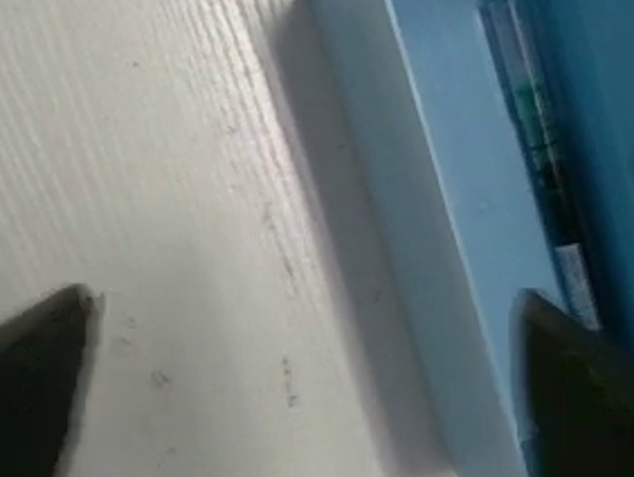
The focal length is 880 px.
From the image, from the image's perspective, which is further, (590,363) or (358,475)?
(358,475)

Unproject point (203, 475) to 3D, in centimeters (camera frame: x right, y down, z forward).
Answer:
(-3.5, 7.3, 27.6)

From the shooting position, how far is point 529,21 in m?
0.28

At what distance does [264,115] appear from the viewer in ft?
0.89

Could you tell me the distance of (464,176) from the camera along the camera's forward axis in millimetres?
285

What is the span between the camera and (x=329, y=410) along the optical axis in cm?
28.3

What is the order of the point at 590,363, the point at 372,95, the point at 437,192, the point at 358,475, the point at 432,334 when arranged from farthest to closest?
the point at 358,475, the point at 432,334, the point at 372,95, the point at 437,192, the point at 590,363

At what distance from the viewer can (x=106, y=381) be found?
0.27m

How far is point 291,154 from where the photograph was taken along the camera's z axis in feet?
0.90

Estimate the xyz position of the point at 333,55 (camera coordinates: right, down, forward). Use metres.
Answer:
(0.005, -0.057, 0.270)

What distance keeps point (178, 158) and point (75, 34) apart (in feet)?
0.15

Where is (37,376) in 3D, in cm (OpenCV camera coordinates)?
(-4.3, 2.1, 13.6)

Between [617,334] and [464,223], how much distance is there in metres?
0.07

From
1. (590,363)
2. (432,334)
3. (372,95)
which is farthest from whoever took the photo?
(432,334)

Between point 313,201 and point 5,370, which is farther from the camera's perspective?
point 313,201

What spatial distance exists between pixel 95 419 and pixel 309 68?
12.5 cm

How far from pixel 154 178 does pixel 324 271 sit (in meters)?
0.06

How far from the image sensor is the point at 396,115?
0.23 metres

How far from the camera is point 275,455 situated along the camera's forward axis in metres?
0.28

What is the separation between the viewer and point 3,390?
4.85 inches

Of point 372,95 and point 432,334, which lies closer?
point 372,95

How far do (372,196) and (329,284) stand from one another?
0.101 ft

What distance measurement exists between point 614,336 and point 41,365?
21.5cm
